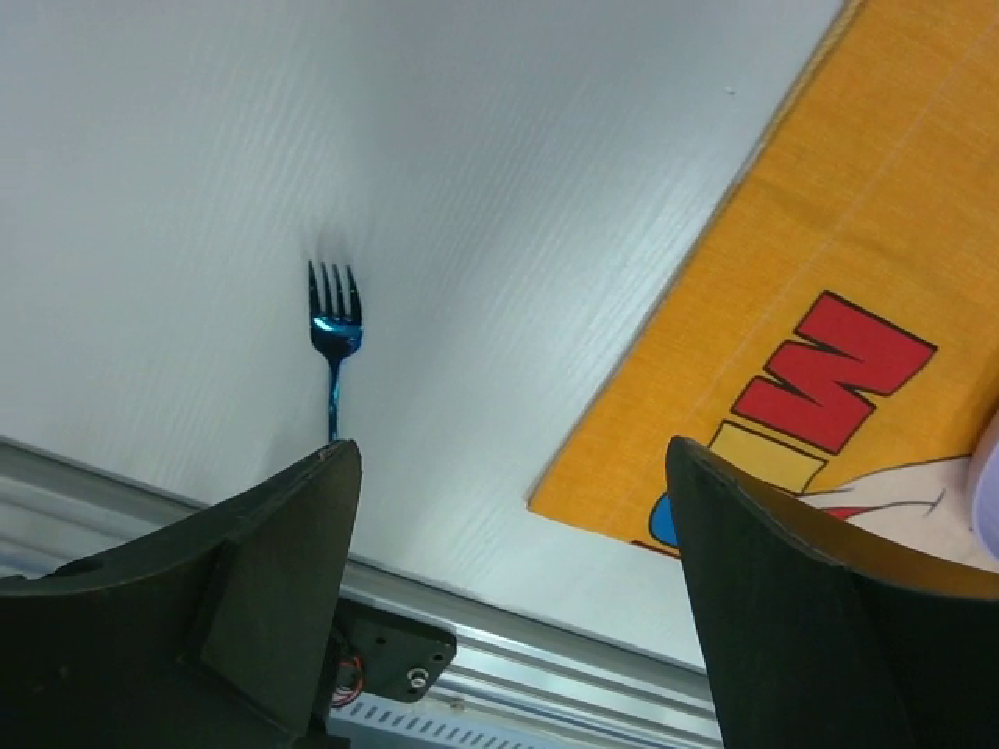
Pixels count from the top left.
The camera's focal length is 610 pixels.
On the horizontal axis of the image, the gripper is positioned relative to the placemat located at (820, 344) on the left.
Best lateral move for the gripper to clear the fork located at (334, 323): right.
